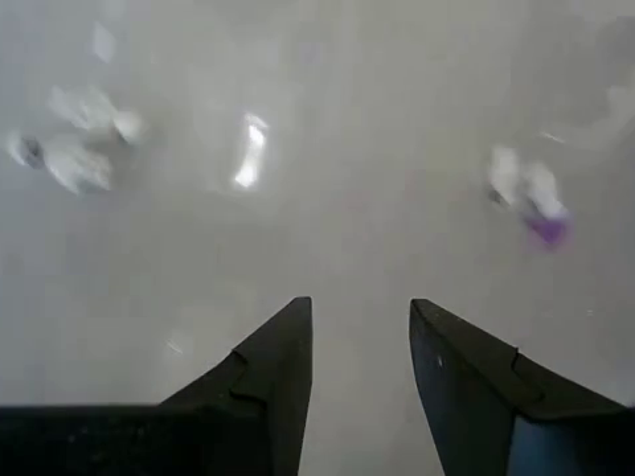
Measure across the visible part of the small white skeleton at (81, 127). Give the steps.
True size ≈ 4.0 cm
Edge pixels: (52, 175), (102, 93)
Apparent size = sqrt((102 - 52)^2 + (175 - 93)^2) = 96 px
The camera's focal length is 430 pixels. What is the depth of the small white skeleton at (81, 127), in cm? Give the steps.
Depth = focal length * true size / apparent size = 430 * 4.0 / 96 = 17.9 cm
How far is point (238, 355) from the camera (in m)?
0.07
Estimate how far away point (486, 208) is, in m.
0.25
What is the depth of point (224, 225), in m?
0.20
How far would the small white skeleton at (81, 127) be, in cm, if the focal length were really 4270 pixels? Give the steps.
Depth = focal length * true size / apparent size = 4270 * 4.0 / 96 = 177.9 cm
